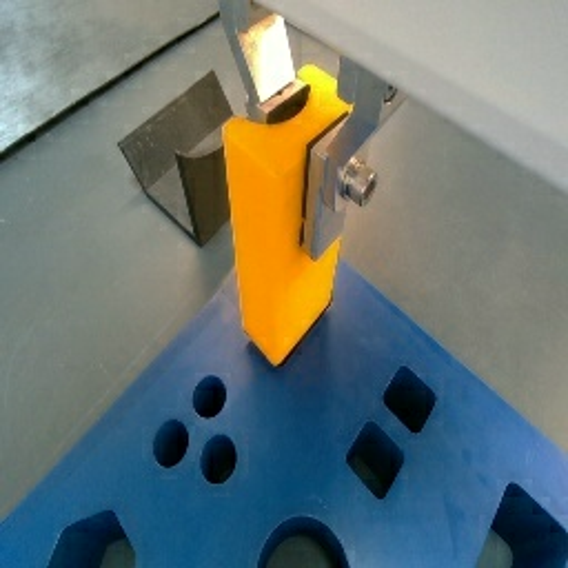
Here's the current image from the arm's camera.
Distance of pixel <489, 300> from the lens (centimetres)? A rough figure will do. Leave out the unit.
27

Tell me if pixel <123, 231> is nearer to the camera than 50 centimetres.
yes

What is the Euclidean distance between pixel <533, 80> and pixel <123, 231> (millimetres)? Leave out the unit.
320

